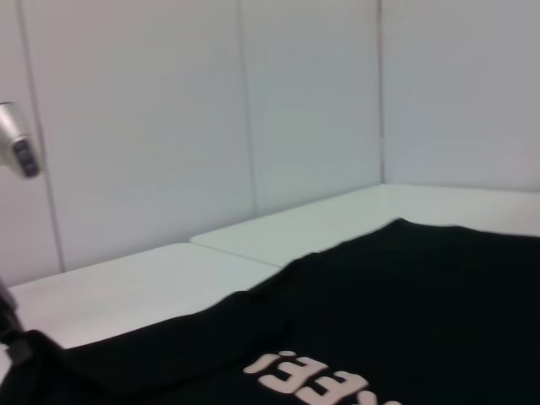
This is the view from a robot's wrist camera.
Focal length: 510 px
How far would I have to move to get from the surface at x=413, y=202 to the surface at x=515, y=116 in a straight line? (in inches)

About 10.1 inches

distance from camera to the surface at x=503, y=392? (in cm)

About 37.7 centimeters

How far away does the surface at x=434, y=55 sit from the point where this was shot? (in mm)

About 1118 millimeters

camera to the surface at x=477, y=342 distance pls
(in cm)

About 45.4 centimeters

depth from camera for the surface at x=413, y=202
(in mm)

About 1058 millimeters

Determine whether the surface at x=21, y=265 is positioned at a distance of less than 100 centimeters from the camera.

Yes

